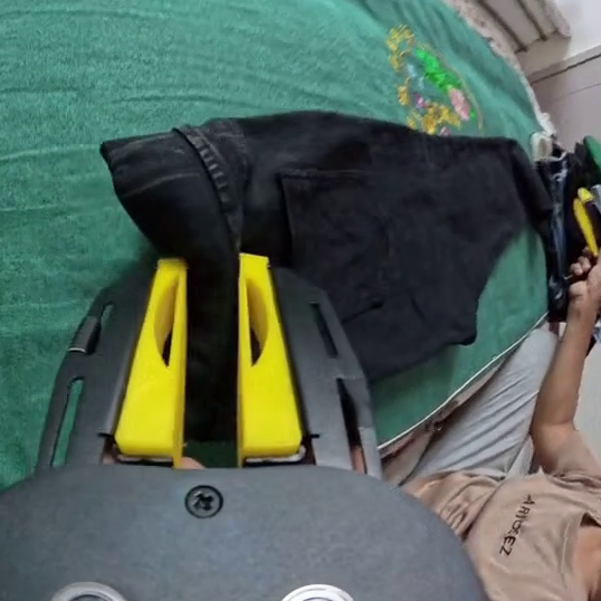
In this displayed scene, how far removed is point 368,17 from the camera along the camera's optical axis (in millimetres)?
459

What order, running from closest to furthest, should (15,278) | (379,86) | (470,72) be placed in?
1. (15,278)
2. (379,86)
3. (470,72)

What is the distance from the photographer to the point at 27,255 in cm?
19.5

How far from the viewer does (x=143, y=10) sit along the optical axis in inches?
9.11

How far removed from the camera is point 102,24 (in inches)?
8.16

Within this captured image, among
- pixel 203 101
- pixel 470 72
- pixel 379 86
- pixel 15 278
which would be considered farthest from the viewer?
pixel 470 72

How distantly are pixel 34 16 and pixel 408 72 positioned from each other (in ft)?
2.065

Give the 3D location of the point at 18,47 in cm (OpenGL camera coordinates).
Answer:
(-27.2, 26.0, -15.9)

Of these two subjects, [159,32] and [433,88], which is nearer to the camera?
[159,32]

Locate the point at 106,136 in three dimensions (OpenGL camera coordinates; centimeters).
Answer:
(-17.6, 15.4, -22.8)

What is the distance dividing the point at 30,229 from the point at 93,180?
0.242ft

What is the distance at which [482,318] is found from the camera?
1.990 ft

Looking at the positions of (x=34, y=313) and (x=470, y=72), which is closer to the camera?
(x=34, y=313)

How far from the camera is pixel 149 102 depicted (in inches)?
9.80

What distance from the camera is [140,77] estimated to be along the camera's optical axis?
241 mm

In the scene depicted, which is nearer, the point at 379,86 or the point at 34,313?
the point at 34,313

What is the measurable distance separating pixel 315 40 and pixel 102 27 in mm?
308

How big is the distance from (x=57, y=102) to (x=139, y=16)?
153mm

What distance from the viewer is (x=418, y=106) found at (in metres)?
0.518

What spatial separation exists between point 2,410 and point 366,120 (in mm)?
547

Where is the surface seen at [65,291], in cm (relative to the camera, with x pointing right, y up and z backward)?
(-19.8, 0.3, -21.7)

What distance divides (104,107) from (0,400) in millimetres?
298

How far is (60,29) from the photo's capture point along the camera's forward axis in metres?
0.182
